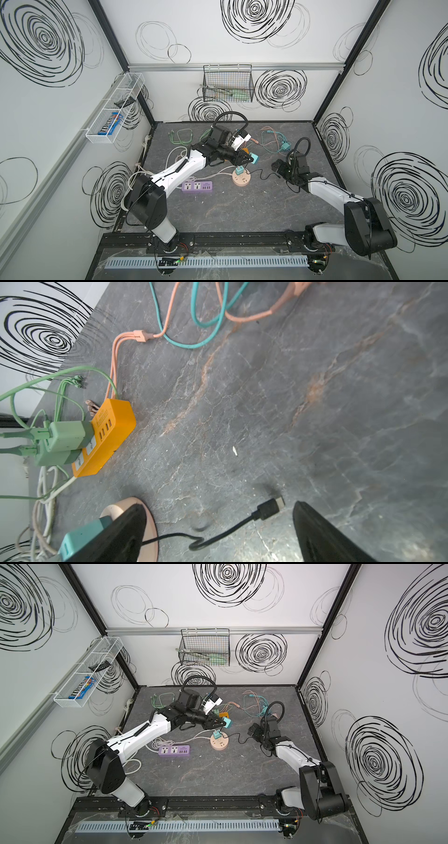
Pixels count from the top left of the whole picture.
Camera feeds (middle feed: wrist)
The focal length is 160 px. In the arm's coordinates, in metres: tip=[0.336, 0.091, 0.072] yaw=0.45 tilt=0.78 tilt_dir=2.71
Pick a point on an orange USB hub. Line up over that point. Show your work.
Orange USB hub: at (109, 432)
Where the gripper would land: (251, 484)
Error right in the image ≈ -0.198 m
Error up in the image ≈ 0.049 m
Image right, in the arm's axes = (cos(yaw), sin(yaw)) = (cos(0.45), sin(0.45)) = (0.900, 0.435)
Image up, in the arm's axes = (-sin(yaw), cos(yaw)) = (-0.435, 0.900)
Move = error right × image right + error up × image up = -0.198 × (0.900, 0.435) + 0.049 × (-0.435, 0.900) = (-0.200, -0.042) m
Goal = tip + move = (0.336, 0.091) + (-0.200, -0.042) = (0.136, 0.049) m
Distance to move = √((-0.200)² + (-0.042)²) = 0.204 m
Lined up before moving (within 0.02 m)? 0.204 ≥ 0.02, so no
